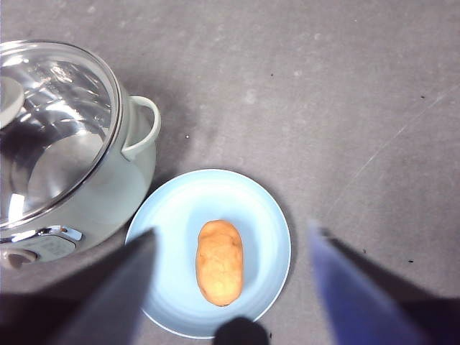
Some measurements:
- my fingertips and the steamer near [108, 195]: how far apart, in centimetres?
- 24.8 cm
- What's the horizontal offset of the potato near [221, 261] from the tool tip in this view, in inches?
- Left: 0.6 in
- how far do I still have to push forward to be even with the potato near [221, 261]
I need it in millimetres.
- 172 mm
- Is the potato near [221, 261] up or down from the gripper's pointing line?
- Down
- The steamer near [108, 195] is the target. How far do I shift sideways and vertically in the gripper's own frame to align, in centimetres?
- Left: 13.3 cm, down: 7.5 cm
